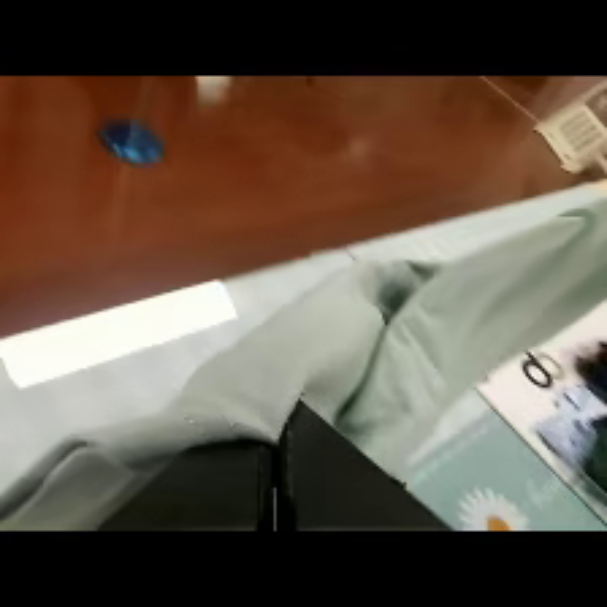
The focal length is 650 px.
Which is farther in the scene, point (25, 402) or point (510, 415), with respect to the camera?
point (510, 415)

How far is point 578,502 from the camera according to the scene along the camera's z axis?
96.0 centimetres

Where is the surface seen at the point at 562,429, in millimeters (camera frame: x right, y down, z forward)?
(456, 189, 1063)

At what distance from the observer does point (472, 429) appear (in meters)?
0.983

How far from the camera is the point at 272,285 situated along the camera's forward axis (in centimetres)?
103.1

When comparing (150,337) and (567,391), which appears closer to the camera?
(150,337)

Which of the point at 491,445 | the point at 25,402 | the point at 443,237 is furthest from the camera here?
the point at 443,237

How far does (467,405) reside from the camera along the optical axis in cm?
101.8

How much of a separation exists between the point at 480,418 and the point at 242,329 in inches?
15.65

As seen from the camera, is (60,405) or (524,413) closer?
(60,405)

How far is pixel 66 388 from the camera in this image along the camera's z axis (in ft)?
2.474

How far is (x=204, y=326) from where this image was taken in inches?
36.06

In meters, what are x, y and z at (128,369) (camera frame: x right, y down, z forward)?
(-0.191, 0.069, 0.806)

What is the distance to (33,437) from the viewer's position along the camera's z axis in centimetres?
69.6

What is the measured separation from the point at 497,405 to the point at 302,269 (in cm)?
38.4

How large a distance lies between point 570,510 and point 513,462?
0.330 ft

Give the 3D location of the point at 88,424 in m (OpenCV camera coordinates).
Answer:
(-0.219, 0.124, 0.732)

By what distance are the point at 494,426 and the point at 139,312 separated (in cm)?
56.4

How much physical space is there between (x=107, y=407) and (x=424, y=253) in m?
0.748

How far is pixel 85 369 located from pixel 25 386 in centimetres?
7.2

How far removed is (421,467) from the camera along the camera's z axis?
35.05 inches

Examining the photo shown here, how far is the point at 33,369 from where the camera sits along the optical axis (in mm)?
761

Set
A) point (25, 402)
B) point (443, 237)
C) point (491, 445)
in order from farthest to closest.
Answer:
point (443, 237) → point (491, 445) → point (25, 402)
